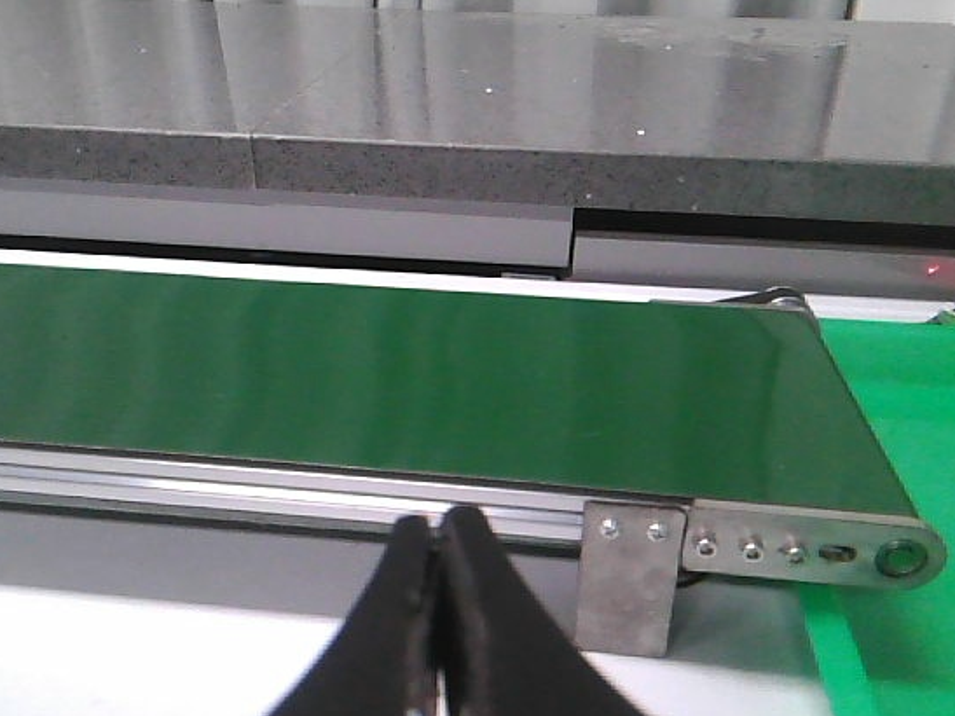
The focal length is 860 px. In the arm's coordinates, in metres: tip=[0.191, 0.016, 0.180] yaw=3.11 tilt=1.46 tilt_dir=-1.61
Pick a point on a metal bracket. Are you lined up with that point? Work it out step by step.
Metal bracket: pixel (632, 540)
Going straight down, the gripper lands: below the picture
Offset right in the picture ≈ 0.070 m
Offset up in the picture ≈ 0.146 m
Picture right, in the arm's axes = (cos(yaw), sin(yaw)) = (cos(3.11), sin(3.11)) = (-1.000, 0.032)
Picture up, in the arm's axes = (-sin(yaw), cos(yaw)) = (-0.032, -1.000)
Move = offset right · picture right + offset up · picture up = 0.070 · (-1.000, 0.032) + 0.146 · (-0.032, -1.000) = (-0.075, -0.144) m
Goal = tip + move = (0.191, 0.016) + (-0.075, -0.144) = (0.116, -0.128) m
Distance to move = √((-0.075)² + (-0.144)²) = 0.162 m
Lined up (within 0.02 m)? 0.162 ≥ 0.02, so no
